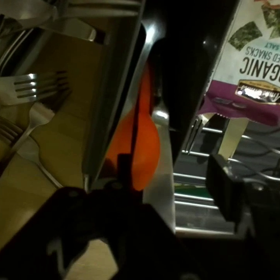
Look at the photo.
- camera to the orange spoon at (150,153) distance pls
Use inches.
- I'd estimate 6.5 inches.
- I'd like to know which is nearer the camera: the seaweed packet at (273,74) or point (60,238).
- Point (60,238) is closer.
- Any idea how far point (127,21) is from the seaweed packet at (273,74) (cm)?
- About 15.4 centimeters apart.
